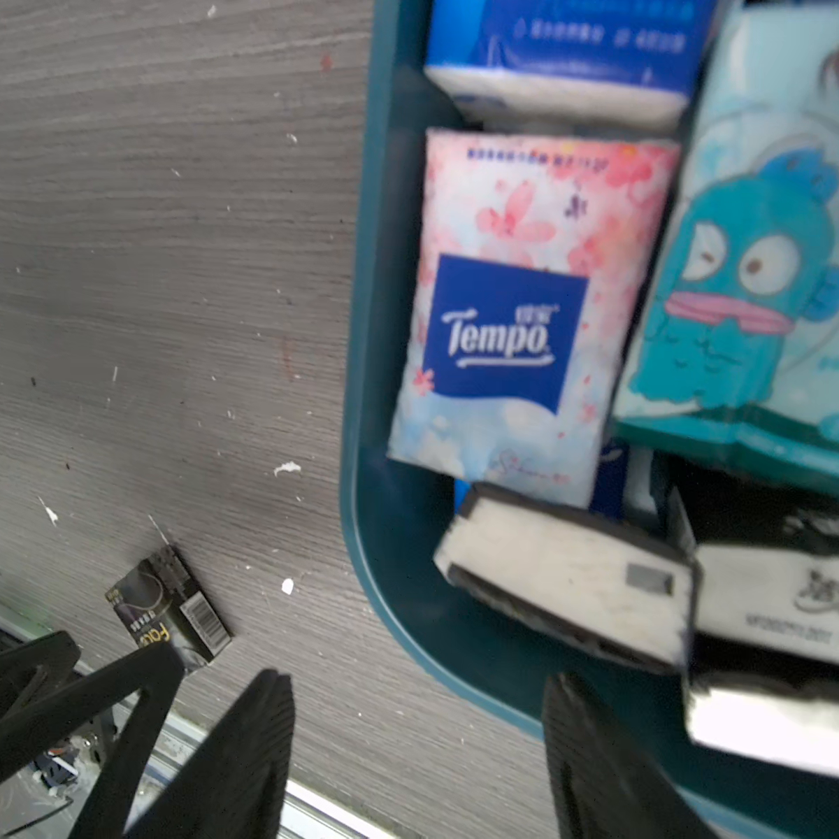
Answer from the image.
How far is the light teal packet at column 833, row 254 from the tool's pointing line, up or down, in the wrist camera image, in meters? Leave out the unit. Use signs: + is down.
-0.076
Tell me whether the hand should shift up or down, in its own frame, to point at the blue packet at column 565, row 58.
up
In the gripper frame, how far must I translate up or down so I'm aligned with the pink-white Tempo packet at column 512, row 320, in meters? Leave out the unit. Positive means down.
-0.061
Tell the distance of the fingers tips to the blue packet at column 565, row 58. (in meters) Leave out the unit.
0.116
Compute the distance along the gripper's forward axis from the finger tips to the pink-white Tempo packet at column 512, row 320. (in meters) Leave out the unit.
0.038
